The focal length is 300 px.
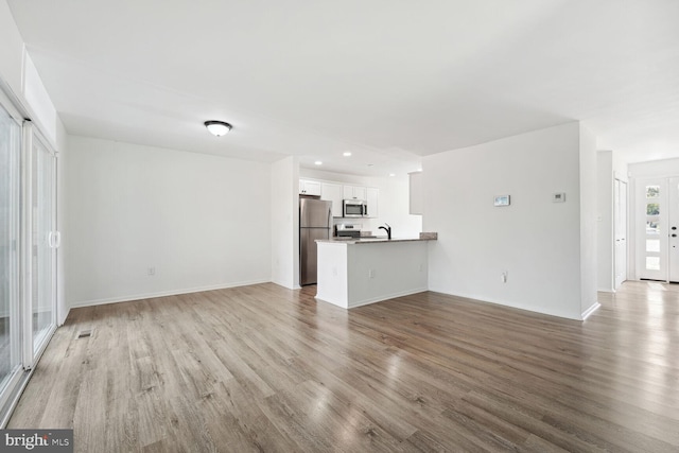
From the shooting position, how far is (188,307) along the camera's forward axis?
432 cm

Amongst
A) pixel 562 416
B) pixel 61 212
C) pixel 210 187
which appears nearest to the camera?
pixel 562 416

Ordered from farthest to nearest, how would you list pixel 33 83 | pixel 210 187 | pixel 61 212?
pixel 210 187, pixel 61 212, pixel 33 83

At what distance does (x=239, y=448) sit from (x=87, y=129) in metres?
4.61

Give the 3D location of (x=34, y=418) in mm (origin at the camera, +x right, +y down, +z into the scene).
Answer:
(-1842, 1159, 1785)

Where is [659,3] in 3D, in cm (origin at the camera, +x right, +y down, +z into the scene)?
(190, -132, 176)

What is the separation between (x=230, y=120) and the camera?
3.71 m

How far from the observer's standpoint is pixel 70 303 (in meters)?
4.26

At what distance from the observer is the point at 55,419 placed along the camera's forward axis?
1781 millimetres

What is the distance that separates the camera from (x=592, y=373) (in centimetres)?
230

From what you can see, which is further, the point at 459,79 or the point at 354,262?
the point at 354,262

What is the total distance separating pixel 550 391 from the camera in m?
2.05

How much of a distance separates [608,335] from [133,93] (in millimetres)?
5479

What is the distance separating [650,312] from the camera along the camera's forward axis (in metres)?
3.90

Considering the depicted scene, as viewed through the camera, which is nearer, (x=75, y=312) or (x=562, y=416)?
(x=562, y=416)

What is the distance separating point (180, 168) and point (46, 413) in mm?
4131

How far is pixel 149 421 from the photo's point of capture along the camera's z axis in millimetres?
1766

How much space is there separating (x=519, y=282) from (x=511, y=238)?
638 millimetres

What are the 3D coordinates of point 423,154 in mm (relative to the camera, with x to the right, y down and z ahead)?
(1520, -1300, 5328)

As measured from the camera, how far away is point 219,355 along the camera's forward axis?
2.68m

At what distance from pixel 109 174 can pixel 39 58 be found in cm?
263

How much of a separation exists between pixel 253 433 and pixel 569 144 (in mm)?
4519

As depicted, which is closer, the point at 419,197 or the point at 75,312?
the point at 75,312
